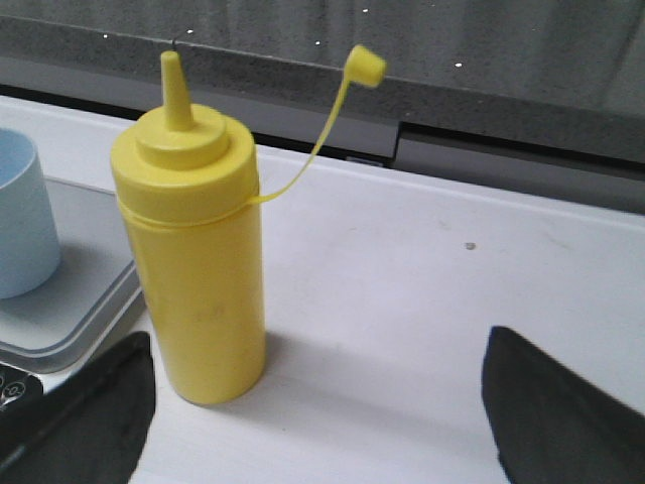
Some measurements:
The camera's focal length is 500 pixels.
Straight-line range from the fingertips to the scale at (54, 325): 240 millimeters.
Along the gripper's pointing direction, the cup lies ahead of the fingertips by 168 millimeters.
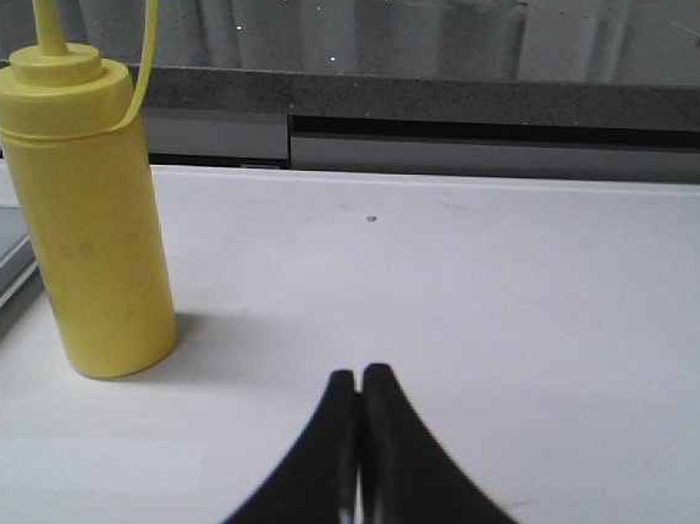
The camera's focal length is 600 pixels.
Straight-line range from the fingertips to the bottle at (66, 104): 210 millimeters.
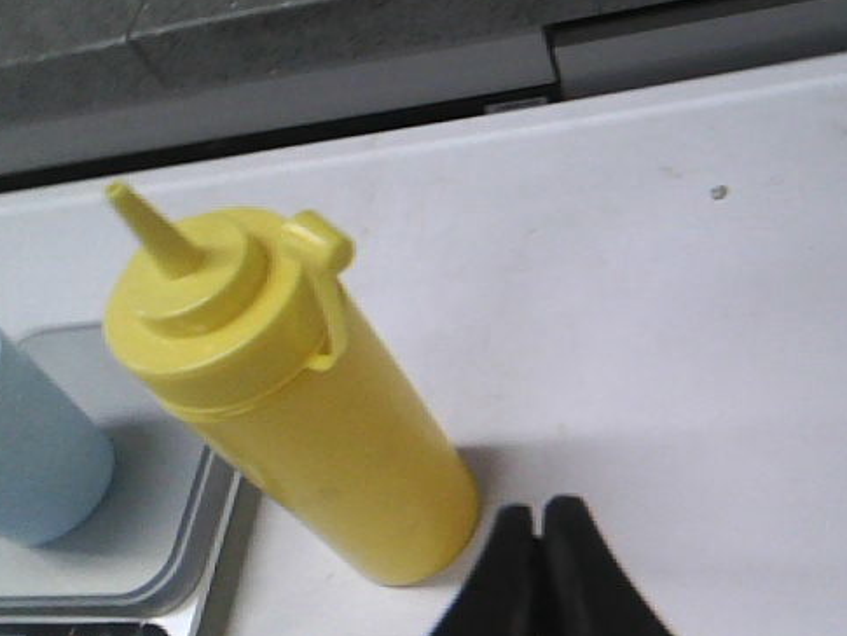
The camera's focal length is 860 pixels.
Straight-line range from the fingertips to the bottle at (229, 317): 138 millimeters.
